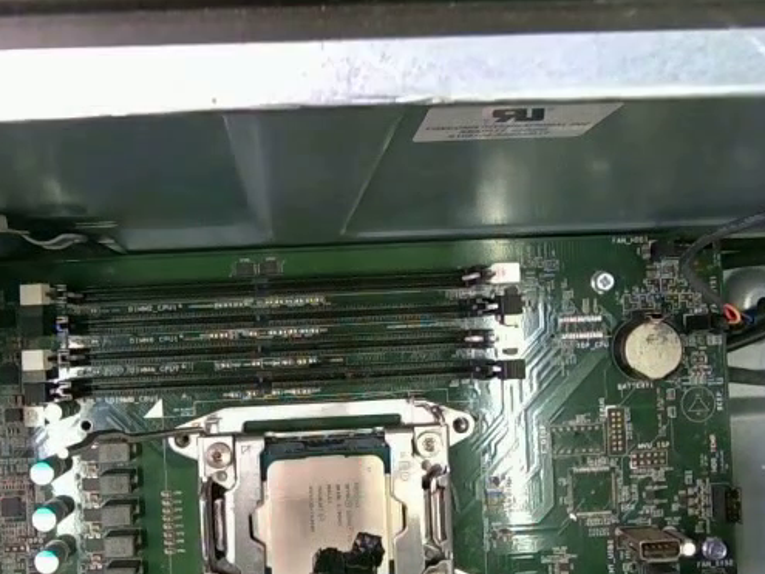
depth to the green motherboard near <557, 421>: 213 mm.
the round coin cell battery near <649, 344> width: 23 mm.
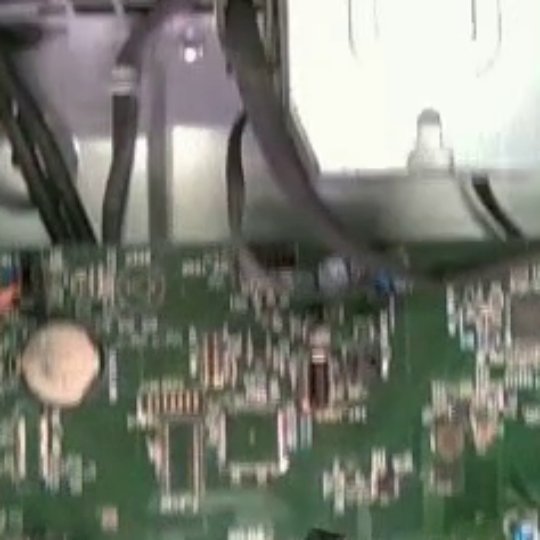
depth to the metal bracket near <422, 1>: 160 mm.
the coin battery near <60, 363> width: 21 mm.
